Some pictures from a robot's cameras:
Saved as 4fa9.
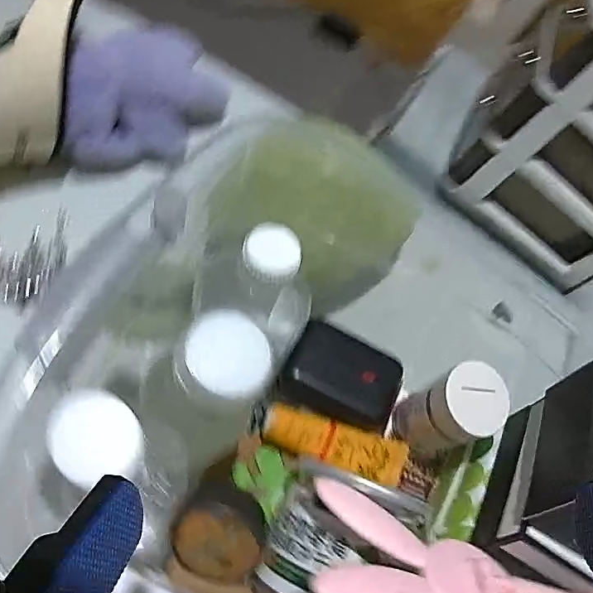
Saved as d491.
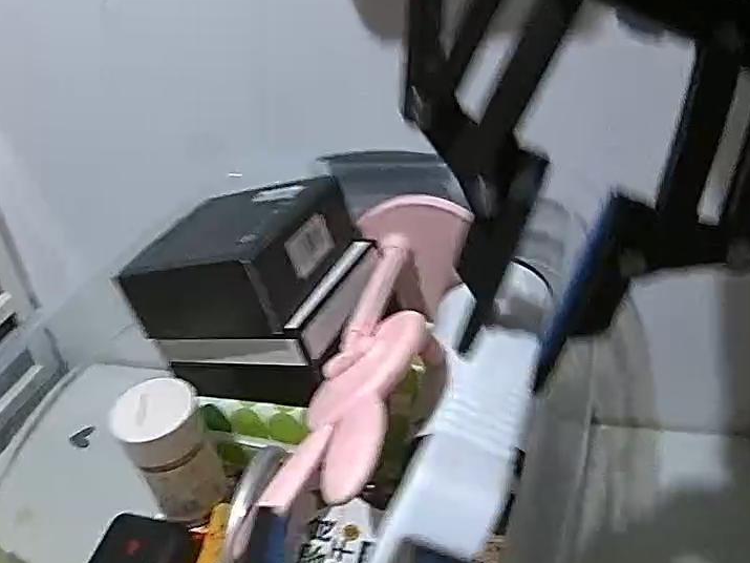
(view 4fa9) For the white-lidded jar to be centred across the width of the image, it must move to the left.
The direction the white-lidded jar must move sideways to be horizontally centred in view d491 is right.
